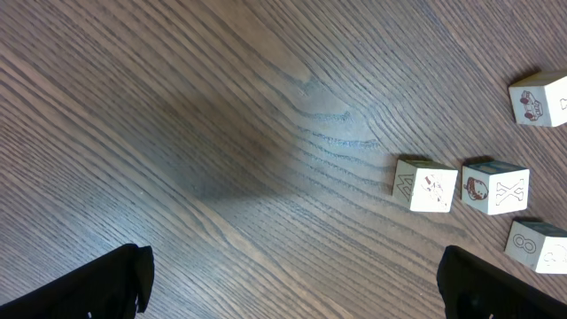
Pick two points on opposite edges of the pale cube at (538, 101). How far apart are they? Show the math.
Actual size ~ 3.9 cm
Endpoints: (538, 73), (538, 125)
Size in the image = 125 - 73 = 52 px
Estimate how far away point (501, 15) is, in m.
0.207
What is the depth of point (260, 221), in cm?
22.3
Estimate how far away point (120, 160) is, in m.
0.203
